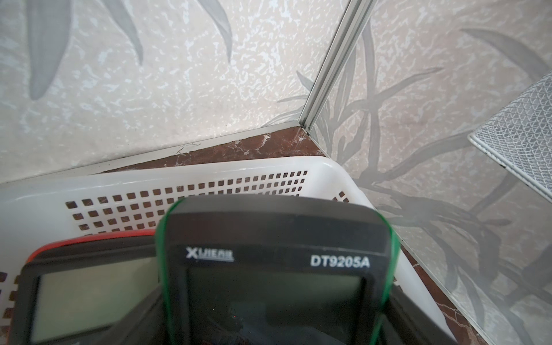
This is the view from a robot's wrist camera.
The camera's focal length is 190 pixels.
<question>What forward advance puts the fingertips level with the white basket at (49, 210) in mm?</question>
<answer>Roughly 65 mm</answer>
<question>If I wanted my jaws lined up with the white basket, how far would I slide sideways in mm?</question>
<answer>Left 183 mm</answer>
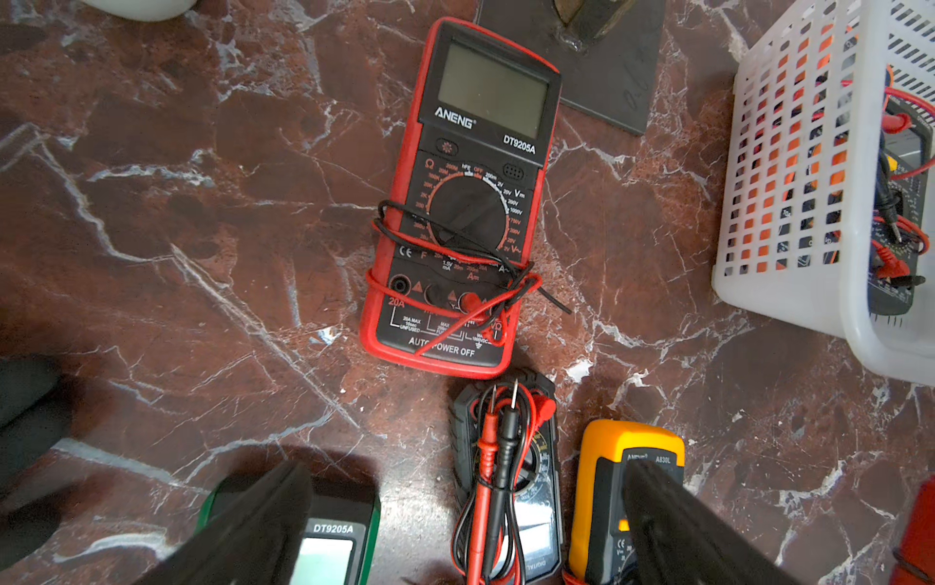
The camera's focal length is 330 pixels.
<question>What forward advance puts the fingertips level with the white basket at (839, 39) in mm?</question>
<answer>Roughly 172 mm</answer>
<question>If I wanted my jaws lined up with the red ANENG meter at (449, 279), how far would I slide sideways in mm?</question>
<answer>Left 8 mm</answer>
